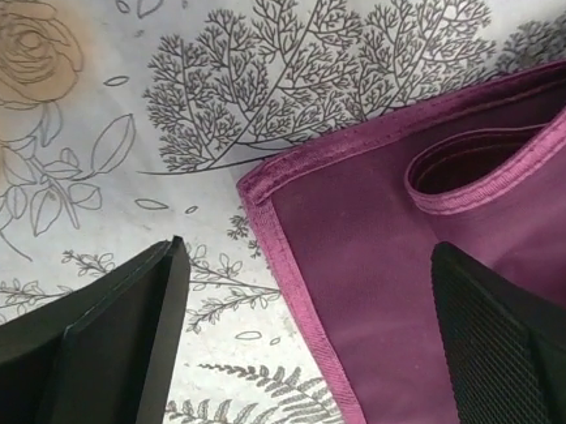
1. Which direction and how far sideways to align the fingertips with the cloth near <64, 33>?
1) left 5.7 centimeters
2) right 5.7 centimeters
1
2. How far should the end effector advance along its axis to be level with the cloth near <64, 33>? (in centimeters)
2.9 centimeters
